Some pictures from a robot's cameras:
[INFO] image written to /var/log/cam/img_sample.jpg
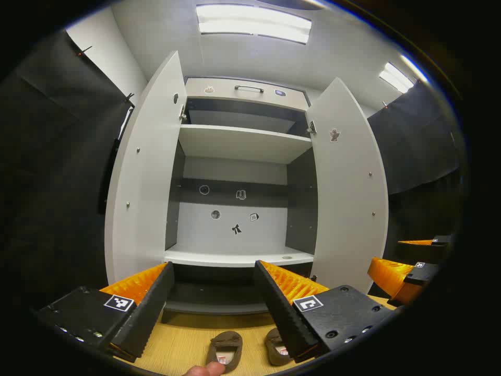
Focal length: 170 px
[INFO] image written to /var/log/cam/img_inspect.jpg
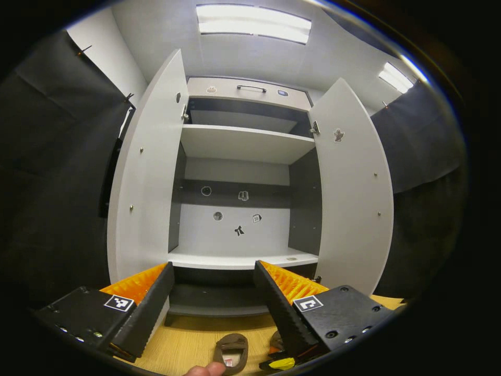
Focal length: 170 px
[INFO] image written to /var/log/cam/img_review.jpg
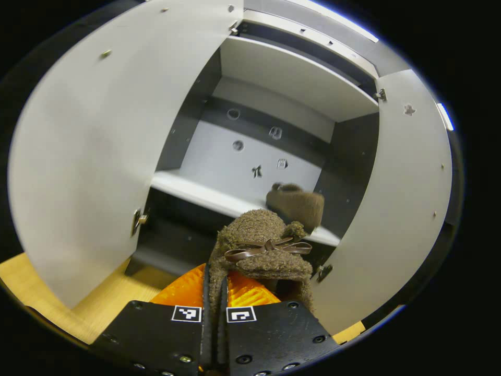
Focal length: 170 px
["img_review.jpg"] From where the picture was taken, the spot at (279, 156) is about 563 mm away.
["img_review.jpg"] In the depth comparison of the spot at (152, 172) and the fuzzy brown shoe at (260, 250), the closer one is the fuzzy brown shoe at (260, 250).
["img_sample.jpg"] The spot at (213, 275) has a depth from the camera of 612 mm.
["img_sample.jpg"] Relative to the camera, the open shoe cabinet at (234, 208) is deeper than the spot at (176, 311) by 366 mm.
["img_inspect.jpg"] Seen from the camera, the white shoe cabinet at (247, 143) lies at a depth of 593 mm.
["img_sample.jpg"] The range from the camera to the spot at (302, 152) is 649 mm.
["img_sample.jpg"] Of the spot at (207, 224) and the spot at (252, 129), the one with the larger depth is the spot at (207, 224).
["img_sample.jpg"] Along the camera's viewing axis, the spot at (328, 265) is 395 mm out.
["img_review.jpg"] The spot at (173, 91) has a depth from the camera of 210 mm.
